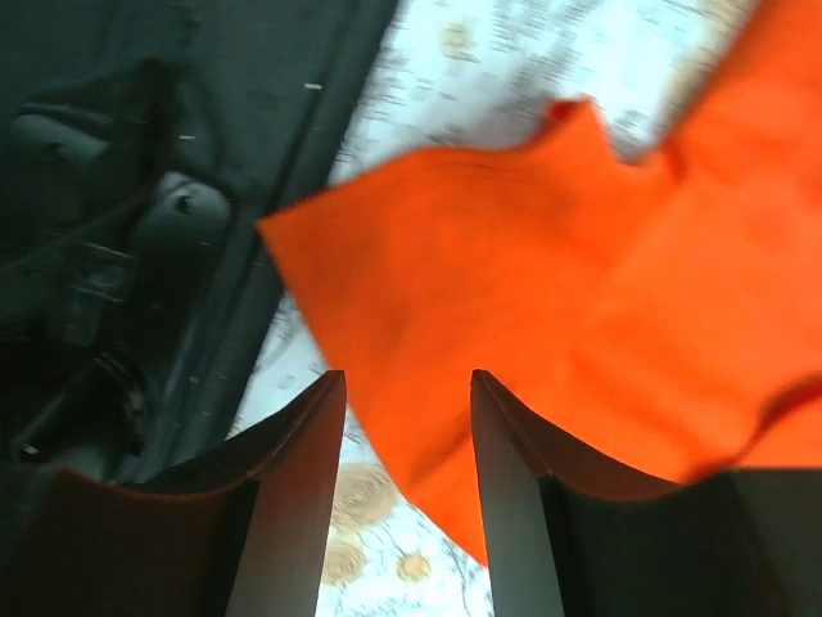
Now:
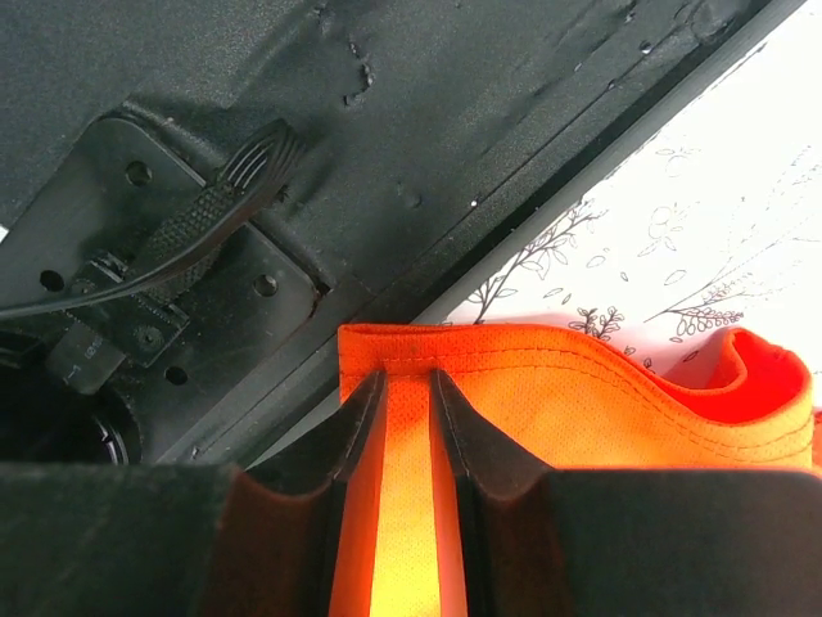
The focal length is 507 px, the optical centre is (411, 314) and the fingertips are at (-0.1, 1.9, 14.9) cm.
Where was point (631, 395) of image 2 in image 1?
[494, 176]
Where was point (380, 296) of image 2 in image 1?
[281, 187]
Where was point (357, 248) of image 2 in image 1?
[246, 156]
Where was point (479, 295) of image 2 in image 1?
[352, 155]
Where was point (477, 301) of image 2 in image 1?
[352, 160]
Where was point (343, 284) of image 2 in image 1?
[248, 189]
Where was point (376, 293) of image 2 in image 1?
[276, 185]
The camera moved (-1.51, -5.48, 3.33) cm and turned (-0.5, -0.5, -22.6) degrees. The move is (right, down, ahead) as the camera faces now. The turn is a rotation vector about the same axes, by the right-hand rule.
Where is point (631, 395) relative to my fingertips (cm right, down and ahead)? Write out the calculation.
In image 1: (494, 176)
Lens distortion: small
Corrected for the turn = (494, 176) rotated by (0.5, 0.5, 22.6) degrees = (546, 215)
Parallax in y = 215 − 395 = -180 px
Pixels from centre = 215 − 314 = -99 px
Depth = (focal length × move down − pixels from centre × move ahead) ÷ parallax = (507 × (-5.48) − (-99) × 3.33) ÷ (-180) = (-2778.36 − (-329.67)) ÷ (-180) = -2448.69 ÷ (-180) = 13.6 cm
Right of the camera = (x − centre x) × depth ÷ focal length = (631 − 411) × 13.6 ÷ 507 = 5.9 cm
Down from the camera = (y − centre y) × depth ÷ focal length = (395 − 314) × 13.6 ÷ 507 = 2.2 cm
Offset = (right, down, depth) − fingertips = (5.9, 2.2, 13.6) − (-0.1, 1.9, 14.9) = (6.0, 0.3, -1.3) cm
Between the fingers? no
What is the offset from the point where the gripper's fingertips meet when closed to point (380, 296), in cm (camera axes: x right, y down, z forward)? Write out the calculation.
In image 1: (281, 187)
Lens distortion: small
Corrected for the turn = (281, 187) rotated by (0.5, 0.5, 22.6) degrees = (345, 143)
Parallax in y = 143 − 296 = -153 px
Pixels from centre = 143 − 314 = -171 px
Depth = (focal length × move down − pixels from centre × move ahead) ÷ parallax = (507 × (-5.48) − (-171) × 3.33) ÷ (-153) = (-2778.36 − (-569.43)) ÷ (-153) = -2208.93 ÷ (-153) = 14.4 cm
Right of the camera = (x − centre x) × depth ÷ focal length = (380 − 411) × 14.4 ÷ 507 = -0.9 cm
Down from the camera = (y − centre y) × depth ÷ focal length = (296 − 314) × 14.4 ÷ 507 = -0.5 cm
Offset = (right, down, depth) − fingertips = (-0.9, -0.5, 14.4) − (-0.1, 1.9, 14.9) = (-0.8, -2.4, -0.5) cm
Between the fingers? no
